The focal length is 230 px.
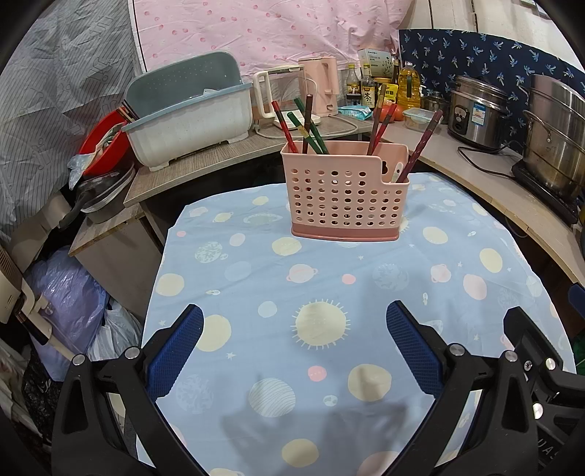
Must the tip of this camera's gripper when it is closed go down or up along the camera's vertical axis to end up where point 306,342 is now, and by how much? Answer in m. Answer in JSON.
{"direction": "down", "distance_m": 0.088}

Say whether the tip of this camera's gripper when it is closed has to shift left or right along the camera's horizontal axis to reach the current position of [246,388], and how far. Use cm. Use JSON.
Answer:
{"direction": "left", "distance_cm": 5.1}

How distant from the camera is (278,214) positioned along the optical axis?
1.431ft

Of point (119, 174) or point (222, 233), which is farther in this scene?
point (119, 174)

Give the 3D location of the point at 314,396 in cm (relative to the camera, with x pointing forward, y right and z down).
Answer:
(19.3, 2.3, 16.7)

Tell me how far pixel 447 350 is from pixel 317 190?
0.921 ft

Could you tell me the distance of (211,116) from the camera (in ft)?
1.788

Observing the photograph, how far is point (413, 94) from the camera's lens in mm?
735

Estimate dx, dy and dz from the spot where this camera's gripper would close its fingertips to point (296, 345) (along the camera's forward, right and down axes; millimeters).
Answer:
(112, 4, 91)

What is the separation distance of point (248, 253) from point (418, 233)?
0.975 feet

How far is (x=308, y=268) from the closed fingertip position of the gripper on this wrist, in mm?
200

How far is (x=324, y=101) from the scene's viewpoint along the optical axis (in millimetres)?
735

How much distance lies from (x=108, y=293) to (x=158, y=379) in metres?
0.938

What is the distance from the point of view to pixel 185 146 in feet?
1.881

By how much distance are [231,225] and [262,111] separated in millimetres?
468

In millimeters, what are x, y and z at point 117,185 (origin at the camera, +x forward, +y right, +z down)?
(550, -564, -169)

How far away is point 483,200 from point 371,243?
35.2 centimetres

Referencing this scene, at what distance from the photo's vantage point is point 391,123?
763 millimetres

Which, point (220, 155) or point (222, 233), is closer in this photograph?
point (222, 233)

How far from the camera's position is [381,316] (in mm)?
255

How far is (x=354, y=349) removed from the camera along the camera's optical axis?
0.229 meters

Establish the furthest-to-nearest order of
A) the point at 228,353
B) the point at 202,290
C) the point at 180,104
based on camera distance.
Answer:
the point at 180,104 → the point at 202,290 → the point at 228,353

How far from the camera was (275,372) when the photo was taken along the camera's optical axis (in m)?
0.218

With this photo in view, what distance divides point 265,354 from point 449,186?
0.559m

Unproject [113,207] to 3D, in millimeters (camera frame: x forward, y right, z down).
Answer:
(572, -600, -103)

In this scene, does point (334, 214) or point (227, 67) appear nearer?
point (334, 214)

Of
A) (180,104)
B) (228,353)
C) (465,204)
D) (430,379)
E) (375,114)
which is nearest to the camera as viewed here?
(430,379)
